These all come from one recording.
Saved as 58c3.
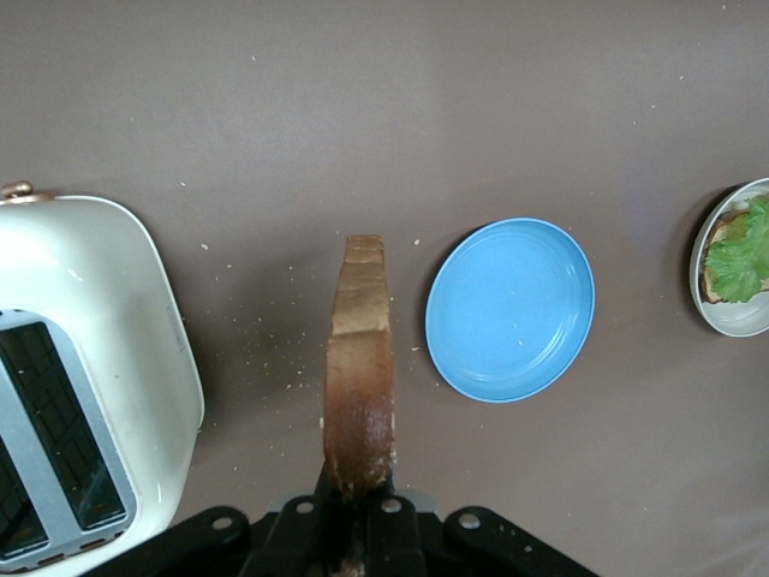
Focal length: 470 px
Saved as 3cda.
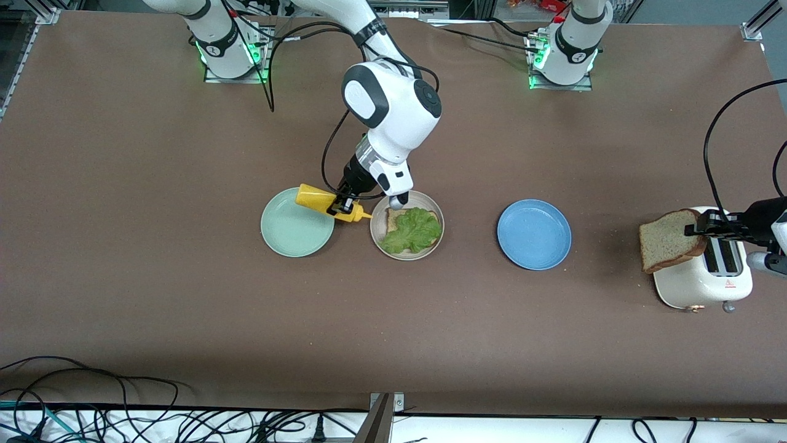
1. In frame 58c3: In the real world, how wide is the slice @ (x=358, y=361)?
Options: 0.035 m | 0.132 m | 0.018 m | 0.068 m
0.018 m
